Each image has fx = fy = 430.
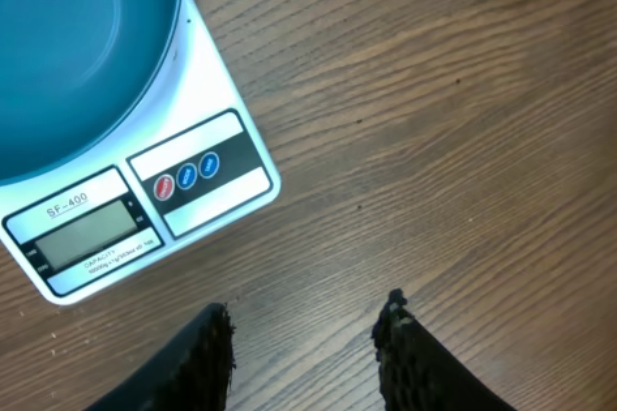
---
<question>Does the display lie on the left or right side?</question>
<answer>left</answer>
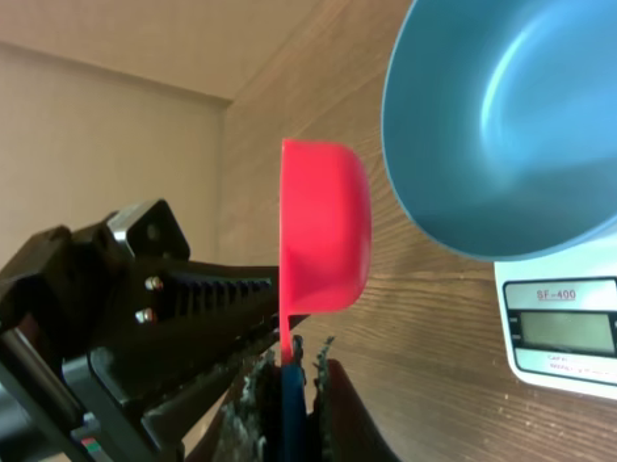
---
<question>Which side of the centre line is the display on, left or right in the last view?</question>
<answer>right</answer>
